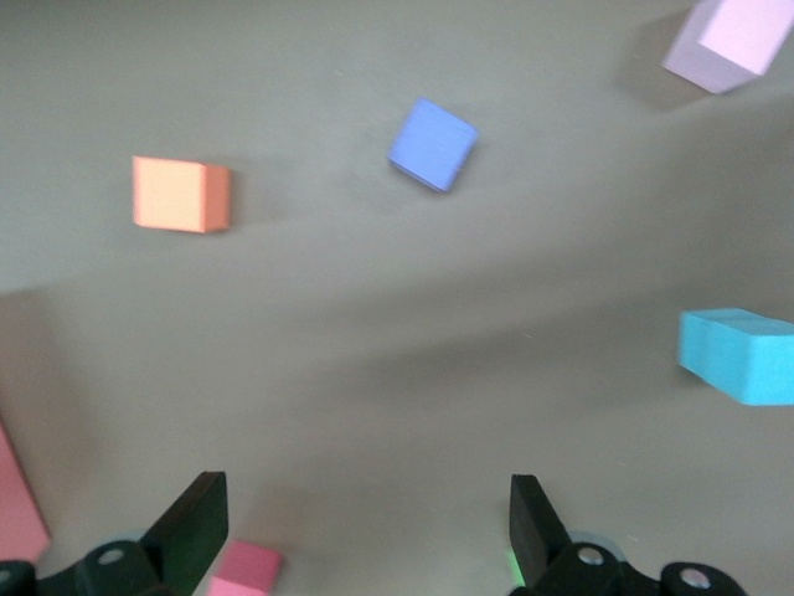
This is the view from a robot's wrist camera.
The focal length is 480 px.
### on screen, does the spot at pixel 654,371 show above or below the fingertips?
above

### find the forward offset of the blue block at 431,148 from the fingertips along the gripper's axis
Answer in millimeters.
~264 millimeters

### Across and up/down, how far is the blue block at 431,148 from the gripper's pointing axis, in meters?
right by 0.036 meters and up by 0.173 meters

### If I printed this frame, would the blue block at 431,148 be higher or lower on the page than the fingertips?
higher

